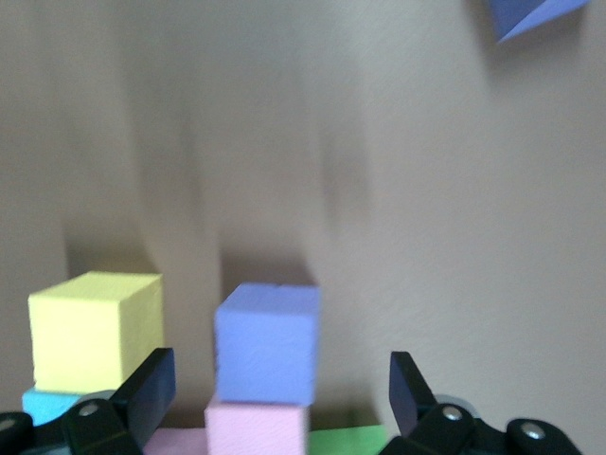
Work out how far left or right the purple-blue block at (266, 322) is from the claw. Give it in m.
0.013 metres left
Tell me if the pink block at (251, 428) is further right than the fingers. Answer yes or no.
no
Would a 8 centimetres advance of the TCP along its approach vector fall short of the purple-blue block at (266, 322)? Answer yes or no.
no
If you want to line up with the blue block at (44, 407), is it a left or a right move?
left
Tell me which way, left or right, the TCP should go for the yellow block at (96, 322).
left
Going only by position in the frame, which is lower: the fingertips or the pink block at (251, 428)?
the pink block at (251, 428)
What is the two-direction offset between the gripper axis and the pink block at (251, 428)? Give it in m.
0.022 metres left; 0.061 metres down
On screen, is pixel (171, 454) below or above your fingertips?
below
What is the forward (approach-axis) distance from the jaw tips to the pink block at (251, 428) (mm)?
approximately 49 millimetres
